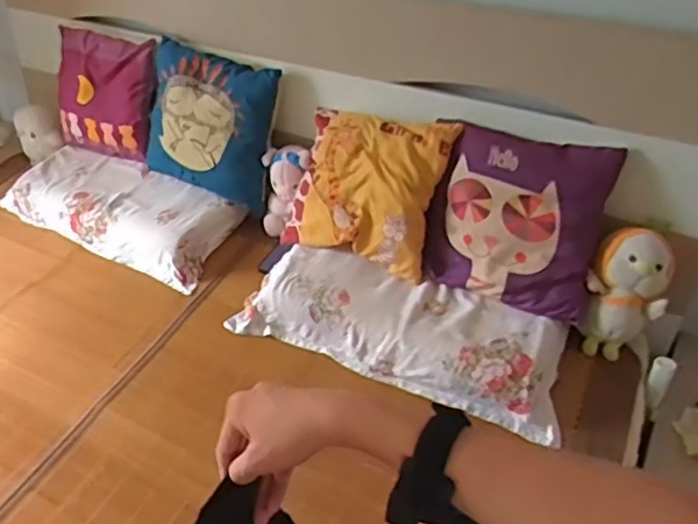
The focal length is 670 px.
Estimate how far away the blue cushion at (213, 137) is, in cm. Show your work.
Edges: (163, 38), (259, 215)
Real size ~ 50.8 cm
Size in the image = sqrt((259 - 163)**2 + (215 - 38)**2) = 201 px
Depth = focal length * real size / size in the image = 670 * 50.8 / 201 = 169.3 cm
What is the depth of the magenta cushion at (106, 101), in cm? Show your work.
Edges: (106, 35), (106, 154)
Real size ~ 32.9 cm
Size in the image = 154 - 35 = 119 px
Depth = focal length * real size / size in the image = 670 * 32.9 / 119 = 185.2 cm
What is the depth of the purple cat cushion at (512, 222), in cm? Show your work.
Edges: (571, 144), (526, 313)
Real size ~ 35.3 cm
Size in the image = sqrt((571 - 526)**2 + (313 - 144)**2) = 175 px
Depth = focal length * real size / size in the image = 670 * 35.3 / 175 = 135.1 cm
